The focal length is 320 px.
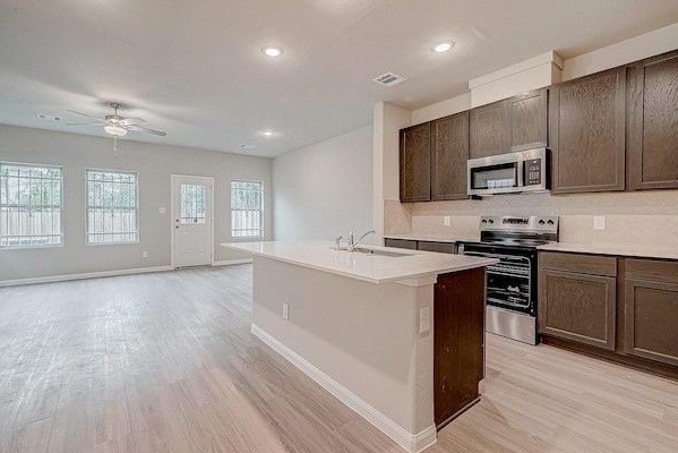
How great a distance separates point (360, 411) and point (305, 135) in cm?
510

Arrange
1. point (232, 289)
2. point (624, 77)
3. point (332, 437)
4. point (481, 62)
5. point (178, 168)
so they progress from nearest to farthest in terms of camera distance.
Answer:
point (332, 437) < point (624, 77) < point (481, 62) < point (232, 289) < point (178, 168)

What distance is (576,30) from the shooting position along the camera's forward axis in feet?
8.68

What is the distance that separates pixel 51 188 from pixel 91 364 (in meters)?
4.90

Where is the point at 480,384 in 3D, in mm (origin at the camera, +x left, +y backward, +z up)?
(-969, -2225, -1085)

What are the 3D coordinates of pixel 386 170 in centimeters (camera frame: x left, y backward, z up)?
(-65, -437, 77)

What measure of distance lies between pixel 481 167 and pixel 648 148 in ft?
4.29

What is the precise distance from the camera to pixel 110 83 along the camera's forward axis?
11.6 ft

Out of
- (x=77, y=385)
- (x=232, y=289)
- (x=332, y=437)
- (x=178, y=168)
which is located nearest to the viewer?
(x=332, y=437)

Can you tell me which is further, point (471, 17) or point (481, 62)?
point (481, 62)

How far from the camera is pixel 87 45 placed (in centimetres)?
275

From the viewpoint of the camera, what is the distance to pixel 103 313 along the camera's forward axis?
3.88 meters

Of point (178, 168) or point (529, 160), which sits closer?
point (529, 160)

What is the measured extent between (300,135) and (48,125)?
427cm

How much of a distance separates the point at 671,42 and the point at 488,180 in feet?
5.53

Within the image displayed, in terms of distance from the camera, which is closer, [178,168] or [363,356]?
[363,356]

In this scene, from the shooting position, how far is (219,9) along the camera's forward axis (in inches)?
91.2

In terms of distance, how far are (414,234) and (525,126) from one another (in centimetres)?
193

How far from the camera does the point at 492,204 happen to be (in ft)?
12.4

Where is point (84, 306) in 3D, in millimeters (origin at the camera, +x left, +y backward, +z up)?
(3390, -4147, -1061)

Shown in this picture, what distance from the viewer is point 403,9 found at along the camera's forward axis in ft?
7.72

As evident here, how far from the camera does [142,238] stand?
21.6ft

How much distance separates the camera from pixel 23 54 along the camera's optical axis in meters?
2.89
